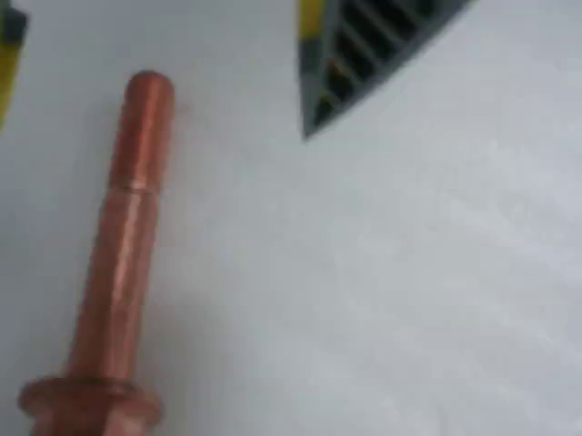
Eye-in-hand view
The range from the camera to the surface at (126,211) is 145 mm.
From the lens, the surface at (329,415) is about 201 mm away.
